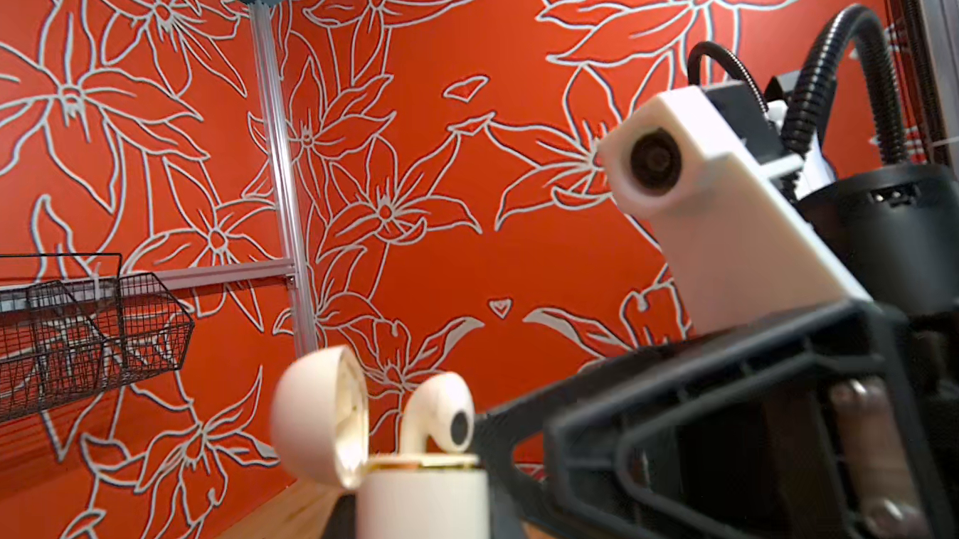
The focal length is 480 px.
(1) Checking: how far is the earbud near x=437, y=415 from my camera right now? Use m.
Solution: 0.080
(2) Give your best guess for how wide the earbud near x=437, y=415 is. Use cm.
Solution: 1.2
